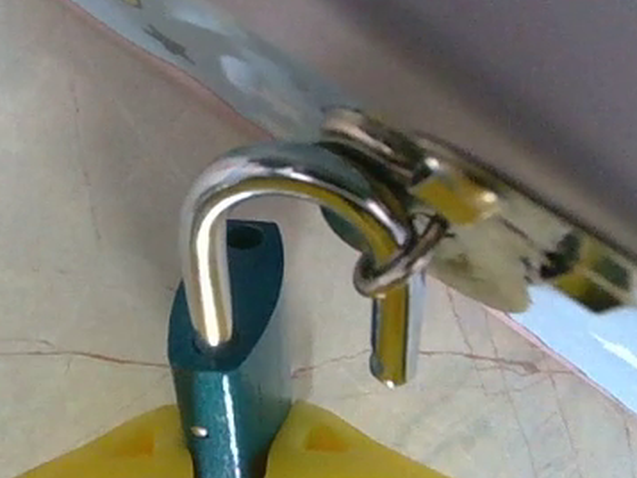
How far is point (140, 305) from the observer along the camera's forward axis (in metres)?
0.096

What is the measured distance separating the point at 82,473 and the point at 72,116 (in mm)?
46

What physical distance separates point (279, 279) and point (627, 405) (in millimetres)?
62

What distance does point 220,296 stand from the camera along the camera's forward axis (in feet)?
0.236

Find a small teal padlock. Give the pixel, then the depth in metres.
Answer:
(231,371), 0.072 metres

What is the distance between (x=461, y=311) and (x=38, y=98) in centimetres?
6.8

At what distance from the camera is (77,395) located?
96 millimetres

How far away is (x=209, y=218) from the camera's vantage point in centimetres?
6.7

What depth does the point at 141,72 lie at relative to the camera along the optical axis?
0.093 m

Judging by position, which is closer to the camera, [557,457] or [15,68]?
[15,68]

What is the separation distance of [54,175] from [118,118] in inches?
0.46

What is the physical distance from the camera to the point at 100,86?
0.301ft

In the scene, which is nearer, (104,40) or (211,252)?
(211,252)

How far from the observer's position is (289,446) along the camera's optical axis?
8.2 cm

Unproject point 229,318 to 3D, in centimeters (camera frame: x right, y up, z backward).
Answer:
(-1.0, -0.8, -7.4)

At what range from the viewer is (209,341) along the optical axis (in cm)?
7.3

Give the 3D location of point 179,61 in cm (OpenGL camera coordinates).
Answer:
(-1.8, 2.3, -8.8)

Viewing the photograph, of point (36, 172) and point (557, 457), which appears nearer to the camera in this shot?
point (36, 172)
